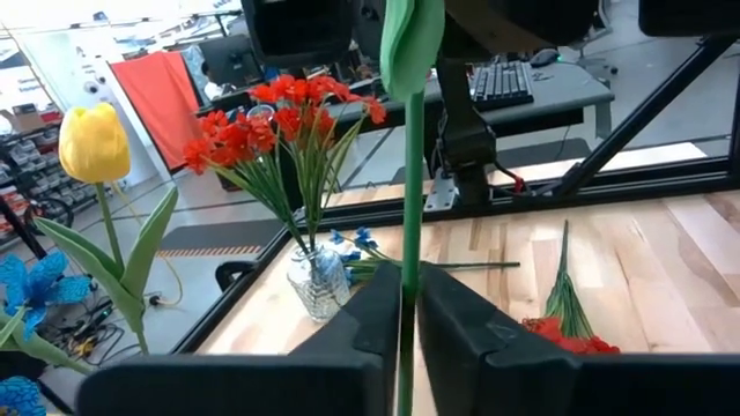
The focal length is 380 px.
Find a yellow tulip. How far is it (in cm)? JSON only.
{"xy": [94, 142], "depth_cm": 22.6}
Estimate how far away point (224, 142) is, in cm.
46.4
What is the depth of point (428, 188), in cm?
74.2
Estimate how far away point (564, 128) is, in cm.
91.3
